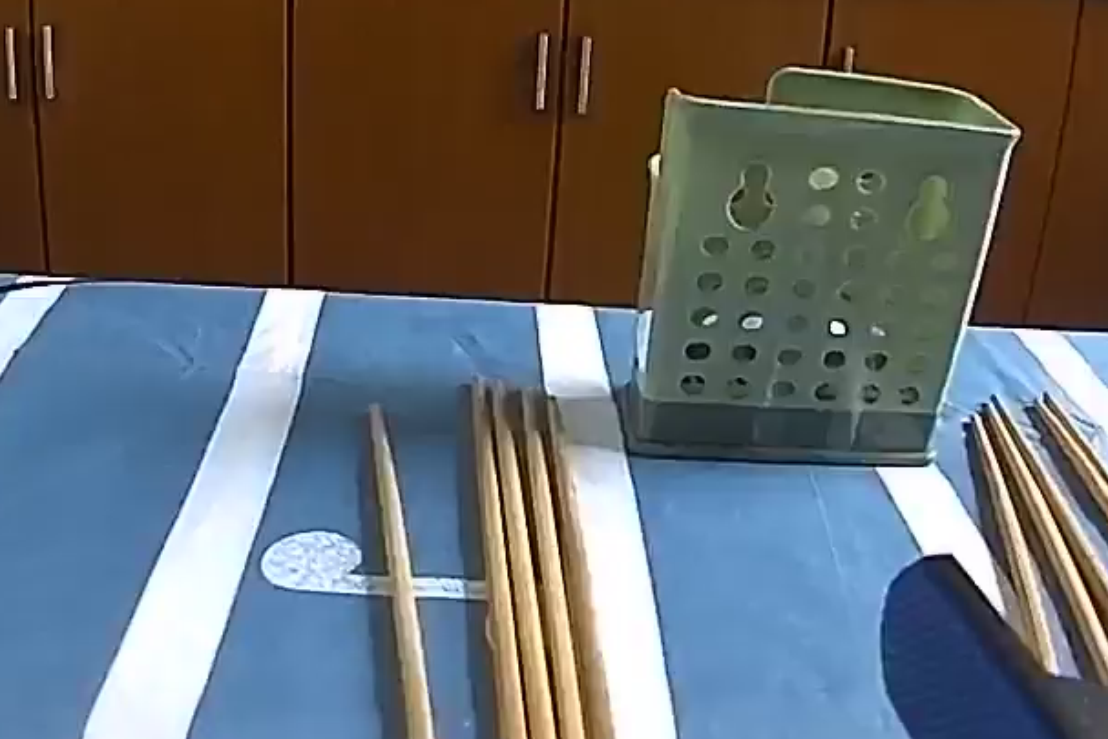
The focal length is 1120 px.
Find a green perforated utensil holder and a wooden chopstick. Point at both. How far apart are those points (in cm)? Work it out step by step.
Green perforated utensil holder: at (816, 221), depth ≈ 38.7 cm
Wooden chopstick: at (391, 510), depth ≈ 38.1 cm
Difference in the image plane ≈ 18.3 cm
Depth difference = 38.7 - 38.1 = 0.6 cm
Total distance = sqrt(difference in the image plane^2 + depth difference^2) = sqrt(18.3^2 + 0.6^2) = 18.3 cm
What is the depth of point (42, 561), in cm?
34.6
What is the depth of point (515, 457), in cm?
42.2
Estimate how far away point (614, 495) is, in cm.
40.2
